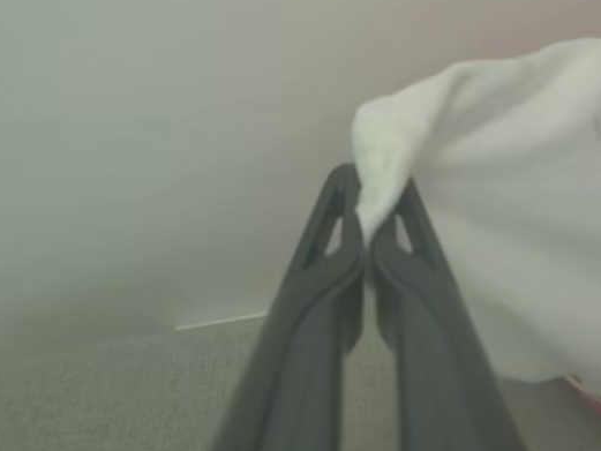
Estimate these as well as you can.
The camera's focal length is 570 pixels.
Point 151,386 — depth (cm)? Around 27.5 cm.
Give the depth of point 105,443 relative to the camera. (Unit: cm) Roughly 25.6 cm.
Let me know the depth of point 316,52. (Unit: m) That's 0.283 m.
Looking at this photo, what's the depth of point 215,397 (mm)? It's about 263 mm away.
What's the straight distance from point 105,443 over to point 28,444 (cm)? Close to 3.4 cm.
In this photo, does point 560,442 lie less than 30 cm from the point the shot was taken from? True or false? true
